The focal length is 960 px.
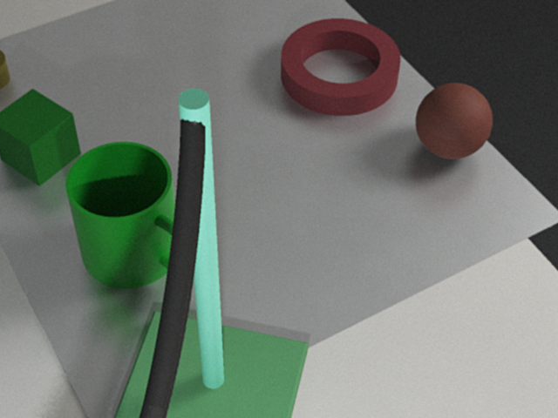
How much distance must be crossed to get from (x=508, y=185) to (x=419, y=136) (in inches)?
3.51

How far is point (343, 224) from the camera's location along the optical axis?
2.667ft

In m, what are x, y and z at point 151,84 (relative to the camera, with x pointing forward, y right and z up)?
(0.922, -0.123, 0.121)

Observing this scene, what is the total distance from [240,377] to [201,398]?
1.27 inches

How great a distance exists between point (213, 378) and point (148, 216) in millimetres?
129

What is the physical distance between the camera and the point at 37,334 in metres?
0.738

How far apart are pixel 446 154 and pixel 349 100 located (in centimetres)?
10.7

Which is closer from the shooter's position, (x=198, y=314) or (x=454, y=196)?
(x=198, y=314)

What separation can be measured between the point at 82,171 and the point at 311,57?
30.1 cm

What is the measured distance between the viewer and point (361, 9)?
2.082 meters

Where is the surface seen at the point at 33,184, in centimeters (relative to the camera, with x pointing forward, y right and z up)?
(83.6, -21.5, 2.2)

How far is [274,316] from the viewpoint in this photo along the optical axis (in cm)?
75.1

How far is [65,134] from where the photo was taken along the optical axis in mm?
828

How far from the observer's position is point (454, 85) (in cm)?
83.2

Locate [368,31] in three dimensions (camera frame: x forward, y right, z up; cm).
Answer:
(93.9, 8.7, 17.4)

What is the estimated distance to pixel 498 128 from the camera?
1852mm

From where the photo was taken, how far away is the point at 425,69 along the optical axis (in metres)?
1.959

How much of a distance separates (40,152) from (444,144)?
1.133 ft

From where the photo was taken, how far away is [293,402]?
0.688 metres
